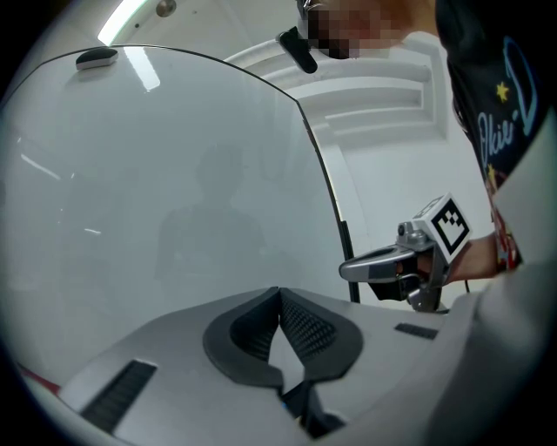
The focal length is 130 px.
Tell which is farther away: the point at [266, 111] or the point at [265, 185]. The point at [266, 111].
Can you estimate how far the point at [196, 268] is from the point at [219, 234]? 4.9cm.
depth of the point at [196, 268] 13.0cm.
